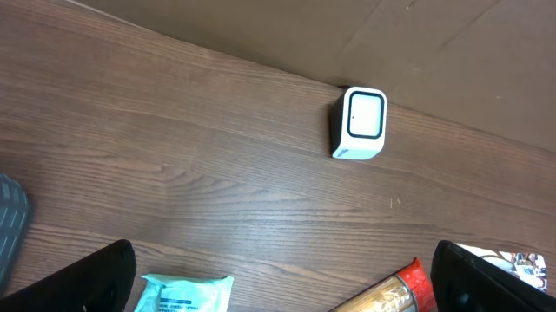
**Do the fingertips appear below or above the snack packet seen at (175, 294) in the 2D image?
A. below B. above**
B

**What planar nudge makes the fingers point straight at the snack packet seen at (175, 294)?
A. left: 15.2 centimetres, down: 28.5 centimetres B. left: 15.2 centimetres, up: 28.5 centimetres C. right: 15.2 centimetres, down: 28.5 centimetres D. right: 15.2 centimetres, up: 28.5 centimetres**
A

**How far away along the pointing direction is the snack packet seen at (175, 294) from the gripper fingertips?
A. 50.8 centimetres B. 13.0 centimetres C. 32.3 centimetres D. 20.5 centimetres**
D

